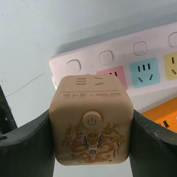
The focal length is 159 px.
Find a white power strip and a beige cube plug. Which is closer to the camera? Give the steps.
White power strip: pixel (156, 60), depth ≈ 19.3 cm
Beige cube plug: pixel (92, 118), depth ≈ 10.1 cm
Comparison: 10.1 < 19.3
Closer to the camera: beige cube plug
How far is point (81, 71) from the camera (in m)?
0.202
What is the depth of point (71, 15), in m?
0.210
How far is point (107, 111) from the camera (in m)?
0.102
